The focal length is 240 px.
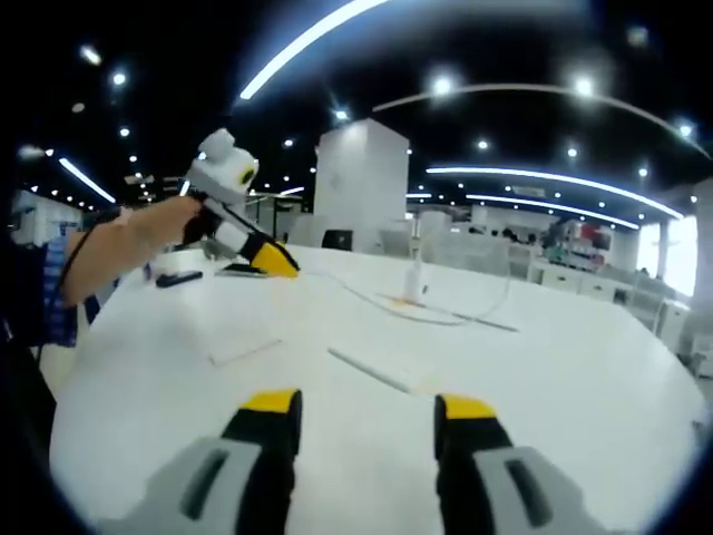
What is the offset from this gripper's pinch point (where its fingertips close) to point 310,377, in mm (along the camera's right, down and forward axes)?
(-58, 29, 70)

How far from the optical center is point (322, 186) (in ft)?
11.374

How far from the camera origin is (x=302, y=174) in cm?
477.1

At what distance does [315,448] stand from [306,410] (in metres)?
0.038

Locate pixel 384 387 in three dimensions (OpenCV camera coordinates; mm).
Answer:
(20, 90, 192)

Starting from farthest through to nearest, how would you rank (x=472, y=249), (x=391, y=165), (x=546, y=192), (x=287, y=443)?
(x=546, y=192) > (x=391, y=165) > (x=472, y=249) > (x=287, y=443)

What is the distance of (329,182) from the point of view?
3.366m

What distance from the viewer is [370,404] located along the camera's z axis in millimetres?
169

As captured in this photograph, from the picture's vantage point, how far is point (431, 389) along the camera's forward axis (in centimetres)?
18.9

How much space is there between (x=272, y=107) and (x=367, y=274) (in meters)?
3.350

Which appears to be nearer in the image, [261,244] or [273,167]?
[261,244]

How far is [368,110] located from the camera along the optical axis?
2705 mm

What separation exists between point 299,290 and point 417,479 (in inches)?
16.98

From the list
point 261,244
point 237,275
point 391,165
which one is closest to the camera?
point 261,244

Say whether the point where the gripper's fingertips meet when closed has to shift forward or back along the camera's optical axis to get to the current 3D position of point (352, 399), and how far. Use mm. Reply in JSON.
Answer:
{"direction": "forward", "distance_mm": 46}

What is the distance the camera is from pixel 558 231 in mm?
3554

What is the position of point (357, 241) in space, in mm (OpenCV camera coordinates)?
(-75, -592, 3204)

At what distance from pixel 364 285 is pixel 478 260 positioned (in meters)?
0.715

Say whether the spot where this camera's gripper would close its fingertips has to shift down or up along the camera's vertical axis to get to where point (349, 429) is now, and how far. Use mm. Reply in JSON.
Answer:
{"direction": "down", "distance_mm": 45}

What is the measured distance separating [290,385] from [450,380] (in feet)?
0.486

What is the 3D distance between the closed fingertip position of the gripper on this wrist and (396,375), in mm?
91

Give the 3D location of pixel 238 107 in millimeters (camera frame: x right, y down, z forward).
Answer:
(-1778, -2546, 2310)

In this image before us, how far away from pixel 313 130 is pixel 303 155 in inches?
40.51

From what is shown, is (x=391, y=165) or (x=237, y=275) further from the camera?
(x=391, y=165)

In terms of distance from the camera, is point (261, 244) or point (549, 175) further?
point (549, 175)

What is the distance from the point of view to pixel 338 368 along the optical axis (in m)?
0.217

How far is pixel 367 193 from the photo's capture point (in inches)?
121.04
